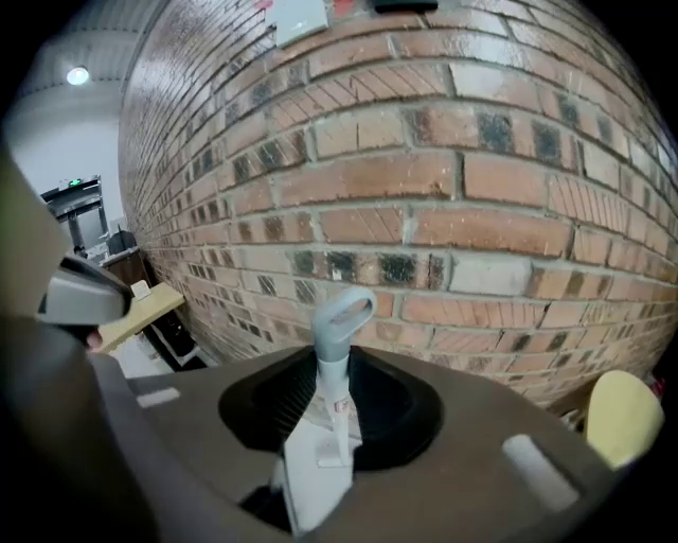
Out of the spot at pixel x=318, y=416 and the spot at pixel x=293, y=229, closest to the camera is the spot at pixel x=293, y=229.
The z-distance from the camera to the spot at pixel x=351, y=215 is 20.6 centimeters.
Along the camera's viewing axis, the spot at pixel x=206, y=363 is 101.4 centimeters out.
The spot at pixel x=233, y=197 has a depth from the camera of 27.0 centimeters.
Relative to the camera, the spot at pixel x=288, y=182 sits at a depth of 21.8 centimeters.
